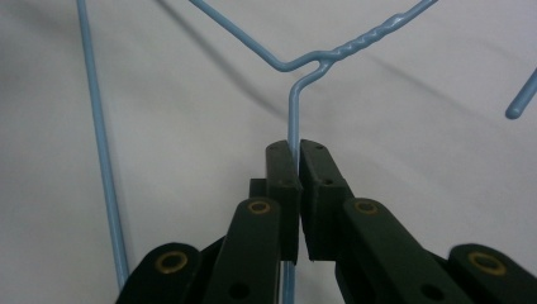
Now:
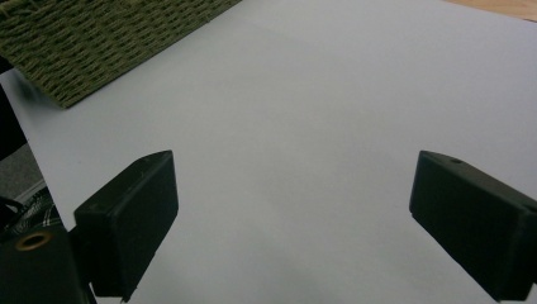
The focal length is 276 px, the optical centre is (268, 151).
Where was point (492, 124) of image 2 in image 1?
[533, 162]
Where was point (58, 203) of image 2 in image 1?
out of view
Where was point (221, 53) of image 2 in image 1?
out of view
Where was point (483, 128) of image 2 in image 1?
[519, 169]
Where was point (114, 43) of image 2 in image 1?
out of view
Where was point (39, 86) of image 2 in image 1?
out of view
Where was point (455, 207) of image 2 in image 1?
on the gripper
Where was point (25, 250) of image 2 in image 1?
on the gripper
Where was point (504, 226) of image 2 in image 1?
on the gripper
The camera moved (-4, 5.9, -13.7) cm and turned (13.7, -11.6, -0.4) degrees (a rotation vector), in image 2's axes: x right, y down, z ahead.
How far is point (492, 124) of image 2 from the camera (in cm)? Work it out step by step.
Same point in image 1: (533, 162)
Lens distortion: small
With the camera's turn undone = (533, 162) rotated by (-13.7, 11.6, 0.4) degrees = (687, 246)
Shift in x = 687 - 492 = 195 px
Pixels from centre = 687 - 268 = 419 px
Depth = (focal length * move right - pixels from centre * move ahead) / shift = (276 * (-4) - 419 * (-13.7)) / 195 = (-1104 - (-5740.3)) / 195 = 4636.3 / 195 = 23.8 cm
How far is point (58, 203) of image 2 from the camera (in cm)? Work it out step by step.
Same point in image 1: out of view, so can't triangulate
Depth ~ 27.7 cm
